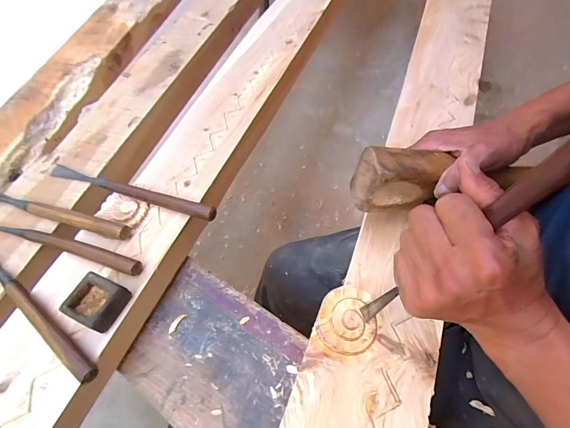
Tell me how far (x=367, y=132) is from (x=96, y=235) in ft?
3.711

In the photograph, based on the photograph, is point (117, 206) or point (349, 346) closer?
point (349, 346)

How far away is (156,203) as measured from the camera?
41.8 cm

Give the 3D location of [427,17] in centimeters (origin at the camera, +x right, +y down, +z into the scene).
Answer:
(27.5, -37.9, 64.0)

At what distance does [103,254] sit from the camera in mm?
376

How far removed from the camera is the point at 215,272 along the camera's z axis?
999 mm

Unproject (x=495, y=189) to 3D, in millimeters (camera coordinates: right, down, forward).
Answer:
(149, -17, 234)

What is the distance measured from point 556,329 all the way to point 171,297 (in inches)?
14.97

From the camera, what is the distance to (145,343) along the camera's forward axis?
1.264 ft

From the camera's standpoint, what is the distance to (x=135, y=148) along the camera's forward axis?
51.7 centimetres

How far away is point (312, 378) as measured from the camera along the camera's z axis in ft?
0.995

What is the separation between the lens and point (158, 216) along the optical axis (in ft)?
1.361

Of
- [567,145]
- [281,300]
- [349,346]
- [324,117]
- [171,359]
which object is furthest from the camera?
[324,117]

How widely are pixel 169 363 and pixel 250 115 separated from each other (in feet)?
1.153

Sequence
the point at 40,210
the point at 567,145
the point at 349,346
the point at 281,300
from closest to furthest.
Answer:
the point at 567,145 < the point at 349,346 < the point at 40,210 < the point at 281,300

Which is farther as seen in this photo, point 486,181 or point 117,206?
point 117,206

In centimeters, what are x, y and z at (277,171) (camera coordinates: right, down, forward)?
(-2.7, -15.4, 121.2)

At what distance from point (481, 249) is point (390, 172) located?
124 millimetres

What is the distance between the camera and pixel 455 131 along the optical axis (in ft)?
1.170

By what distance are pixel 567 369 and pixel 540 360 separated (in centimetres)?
1.5

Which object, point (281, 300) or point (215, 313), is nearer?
point (215, 313)

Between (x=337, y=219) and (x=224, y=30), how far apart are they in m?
0.630

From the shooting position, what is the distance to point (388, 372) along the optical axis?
0.306m
